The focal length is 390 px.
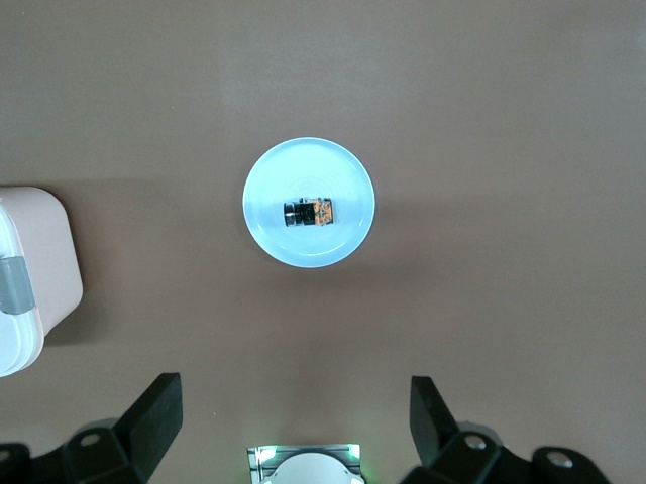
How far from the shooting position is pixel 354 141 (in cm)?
54.2

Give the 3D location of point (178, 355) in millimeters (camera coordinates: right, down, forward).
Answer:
(-240, 182, 633)

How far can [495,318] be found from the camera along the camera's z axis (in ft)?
2.02

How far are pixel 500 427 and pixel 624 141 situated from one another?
49.3cm

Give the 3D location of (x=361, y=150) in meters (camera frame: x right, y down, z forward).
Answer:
(0.051, -0.130, 0.546)

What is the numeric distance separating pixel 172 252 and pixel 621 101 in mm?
669

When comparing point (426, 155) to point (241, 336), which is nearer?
point (426, 155)

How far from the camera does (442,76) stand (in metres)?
0.52

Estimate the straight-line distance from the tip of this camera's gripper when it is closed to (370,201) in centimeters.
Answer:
41.1

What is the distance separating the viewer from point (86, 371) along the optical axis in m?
0.64

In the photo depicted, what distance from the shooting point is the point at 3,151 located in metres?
0.54

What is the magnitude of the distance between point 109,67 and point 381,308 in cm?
51.1

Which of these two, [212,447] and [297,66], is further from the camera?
[212,447]

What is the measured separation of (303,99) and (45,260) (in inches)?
15.50

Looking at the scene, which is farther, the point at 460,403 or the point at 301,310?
the point at 460,403

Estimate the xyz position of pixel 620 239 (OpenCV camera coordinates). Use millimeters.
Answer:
(442, -6, 580)

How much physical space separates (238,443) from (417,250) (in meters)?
0.46

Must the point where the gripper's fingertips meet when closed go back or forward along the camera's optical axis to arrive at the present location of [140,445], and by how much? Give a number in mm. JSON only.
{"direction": "back", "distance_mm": 48}

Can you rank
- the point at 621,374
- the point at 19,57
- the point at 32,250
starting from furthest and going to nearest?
the point at 621,374 > the point at 19,57 > the point at 32,250

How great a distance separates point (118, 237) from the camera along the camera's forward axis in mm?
578

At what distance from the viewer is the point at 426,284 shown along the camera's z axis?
1.969ft

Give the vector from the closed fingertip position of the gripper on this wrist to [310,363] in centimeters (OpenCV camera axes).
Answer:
(-1.4, 13.6, 47.3)

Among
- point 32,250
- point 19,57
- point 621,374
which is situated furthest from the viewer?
point 621,374

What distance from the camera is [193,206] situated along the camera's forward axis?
56.6 centimetres

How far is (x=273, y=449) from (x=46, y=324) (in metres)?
0.42

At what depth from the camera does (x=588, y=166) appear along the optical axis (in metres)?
0.55

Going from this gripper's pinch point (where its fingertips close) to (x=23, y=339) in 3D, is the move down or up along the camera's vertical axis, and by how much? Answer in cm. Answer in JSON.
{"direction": "down", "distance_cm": 5.2}
